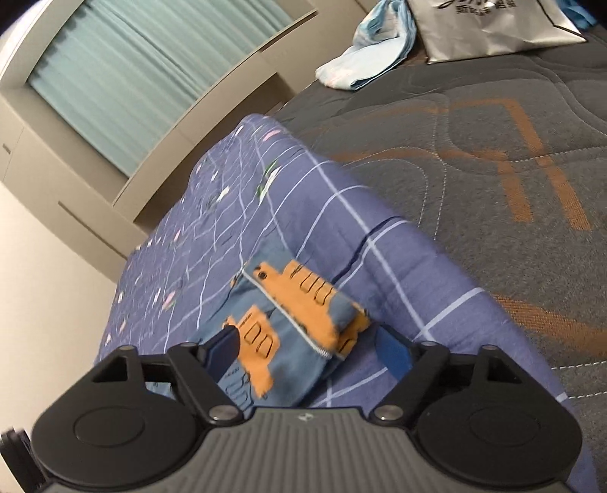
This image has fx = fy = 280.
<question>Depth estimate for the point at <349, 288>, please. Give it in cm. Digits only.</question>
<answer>16.0</answer>
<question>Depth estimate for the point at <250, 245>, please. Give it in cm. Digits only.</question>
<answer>29.8</answer>
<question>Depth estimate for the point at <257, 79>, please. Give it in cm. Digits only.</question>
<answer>138.0</answer>
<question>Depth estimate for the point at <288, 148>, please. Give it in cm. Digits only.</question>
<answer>36.7</answer>
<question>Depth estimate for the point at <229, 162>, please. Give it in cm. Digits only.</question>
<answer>74.7</answer>
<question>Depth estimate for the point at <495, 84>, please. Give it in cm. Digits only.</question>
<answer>23.8</answer>
